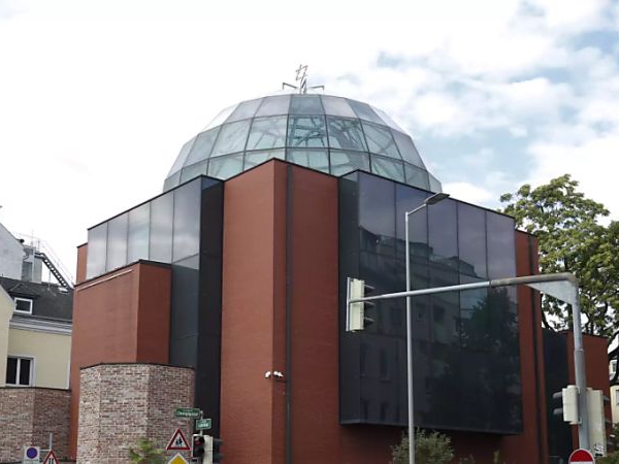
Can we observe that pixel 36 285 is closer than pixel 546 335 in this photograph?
No

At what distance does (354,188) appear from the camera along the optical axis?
101ft

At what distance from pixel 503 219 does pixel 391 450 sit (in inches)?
394

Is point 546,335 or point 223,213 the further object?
point 546,335

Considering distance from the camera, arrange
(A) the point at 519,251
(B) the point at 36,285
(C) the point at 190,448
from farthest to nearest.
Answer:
1. (B) the point at 36,285
2. (A) the point at 519,251
3. (C) the point at 190,448

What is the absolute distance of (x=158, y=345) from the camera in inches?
1208

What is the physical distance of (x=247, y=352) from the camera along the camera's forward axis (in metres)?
29.2

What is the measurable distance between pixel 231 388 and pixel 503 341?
989 centimetres

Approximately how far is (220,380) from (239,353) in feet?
3.69

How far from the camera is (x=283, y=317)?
28.7 metres

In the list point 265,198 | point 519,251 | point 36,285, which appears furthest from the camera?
point 36,285

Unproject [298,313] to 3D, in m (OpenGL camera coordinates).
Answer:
(-0.31, -2.34, -29.07)

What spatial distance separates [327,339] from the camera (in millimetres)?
29763

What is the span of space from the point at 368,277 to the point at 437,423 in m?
5.02

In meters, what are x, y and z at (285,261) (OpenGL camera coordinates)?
(-0.70, -0.84, -29.26)

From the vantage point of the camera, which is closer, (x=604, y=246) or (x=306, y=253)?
(x=306, y=253)

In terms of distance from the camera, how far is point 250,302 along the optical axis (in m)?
29.5

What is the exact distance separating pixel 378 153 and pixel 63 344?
762 inches

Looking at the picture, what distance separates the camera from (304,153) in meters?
35.9

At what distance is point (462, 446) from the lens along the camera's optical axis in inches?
1293

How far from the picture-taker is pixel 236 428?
28.9 m

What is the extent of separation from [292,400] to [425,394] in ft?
15.4

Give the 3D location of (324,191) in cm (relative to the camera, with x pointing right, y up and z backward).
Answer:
(45, 124, -3103)
